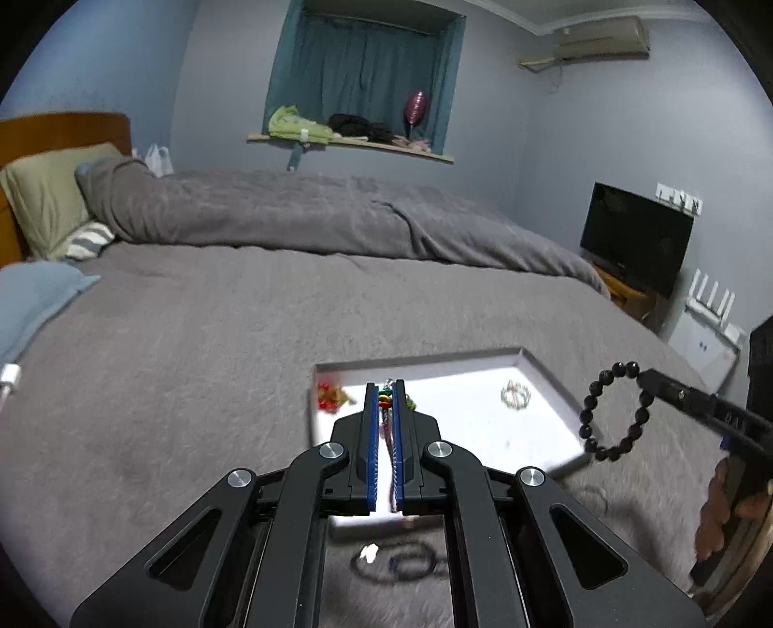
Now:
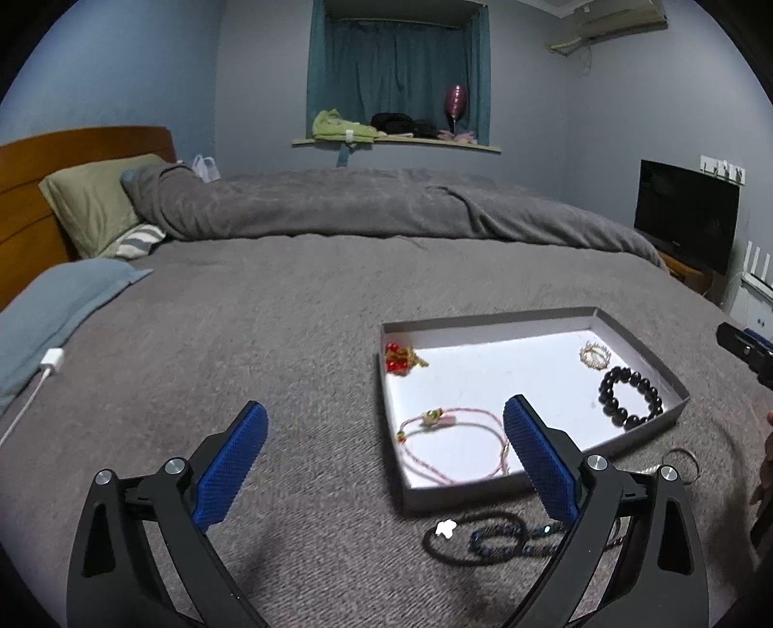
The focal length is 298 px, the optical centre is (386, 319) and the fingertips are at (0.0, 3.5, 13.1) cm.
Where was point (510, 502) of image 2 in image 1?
[424, 533]
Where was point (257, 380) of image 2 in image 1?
[204, 413]
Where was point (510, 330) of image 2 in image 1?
[437, 367]
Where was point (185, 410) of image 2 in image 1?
[142, 441]
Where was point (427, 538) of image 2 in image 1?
[353, 560]
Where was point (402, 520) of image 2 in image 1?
[333, 544]
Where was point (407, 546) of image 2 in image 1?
[337, 566]
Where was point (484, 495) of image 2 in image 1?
[401, 527]
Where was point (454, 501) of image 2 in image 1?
[376, 531]
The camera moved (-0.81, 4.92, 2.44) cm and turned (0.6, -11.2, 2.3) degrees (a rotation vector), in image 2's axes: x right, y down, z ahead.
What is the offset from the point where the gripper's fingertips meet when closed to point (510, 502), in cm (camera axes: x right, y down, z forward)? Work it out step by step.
In image 1: (424, 533)
Lens distortion: too large to triangulate
Depth ≈ 15.7 cm
Right of the camera ≈ 8.2 cm
Down from the camera ≈ 12.1 cm
Offset = (right, down, depth) - fingertips = (8.2, 12.1, 15.7) - (0.0, 3.5, 13.1) = (8.2, 8.6, 2.6) cm
Between the fingers? no
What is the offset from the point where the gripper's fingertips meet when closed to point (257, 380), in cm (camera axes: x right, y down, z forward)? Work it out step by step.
In image 1: (204, 413)
Lens distortion: too large to triangulate
Depth ≈ 26.8 cm
Right of the camera ≈ -12.6 cm
Down from the camera ≈ 6.0 cm
Offset = (right, down, depth) - fingertips = (-12.6, 6.0, 26.8) - (0.0, 3.5, 13.1) = (-12.6, 2.5, 13.7) cm
Between the fingers? no
